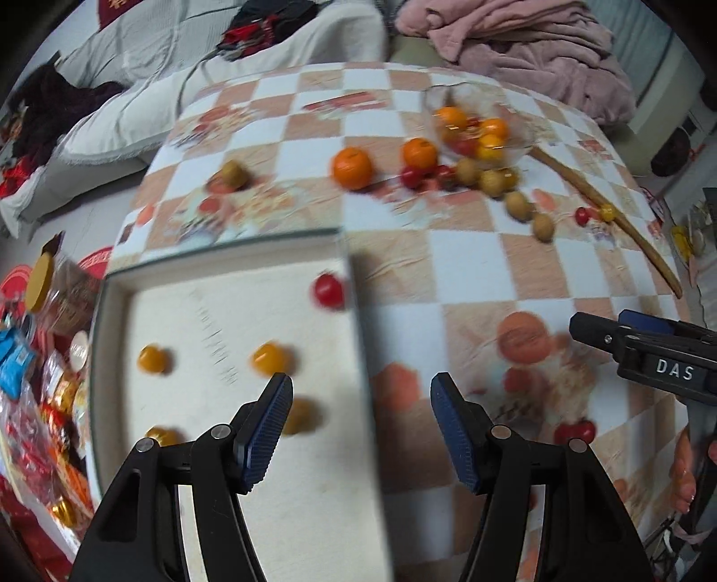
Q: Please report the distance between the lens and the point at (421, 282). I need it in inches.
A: 7.8 inches
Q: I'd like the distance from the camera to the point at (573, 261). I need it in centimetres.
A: 20.9 centimetres
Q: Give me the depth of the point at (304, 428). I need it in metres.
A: 0.157 metres
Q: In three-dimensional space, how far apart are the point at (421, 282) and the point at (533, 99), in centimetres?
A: 45.4 centimetres
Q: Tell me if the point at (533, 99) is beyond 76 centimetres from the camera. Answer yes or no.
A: No
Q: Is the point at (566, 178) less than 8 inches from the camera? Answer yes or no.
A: No
